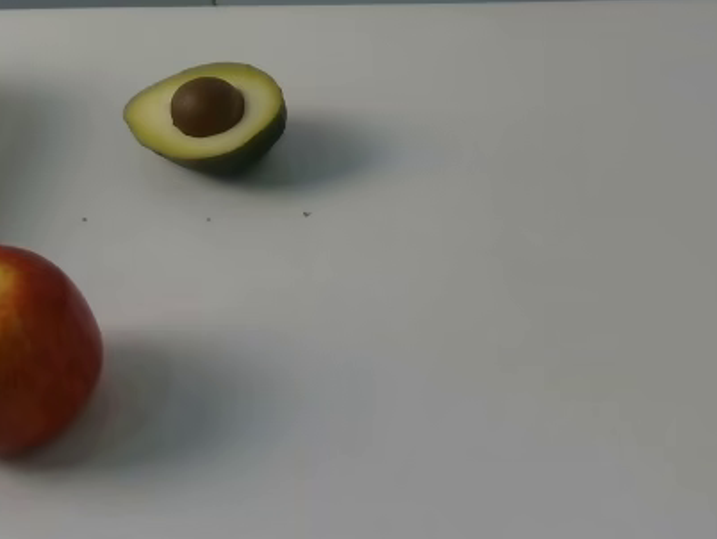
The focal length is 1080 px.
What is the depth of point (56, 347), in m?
0.431
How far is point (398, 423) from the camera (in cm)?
46.3
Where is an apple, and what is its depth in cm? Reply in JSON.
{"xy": [9, 339], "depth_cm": 41.7}
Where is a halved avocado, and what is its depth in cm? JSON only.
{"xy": [211, 116], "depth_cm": 55.3}
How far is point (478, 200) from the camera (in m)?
0.555
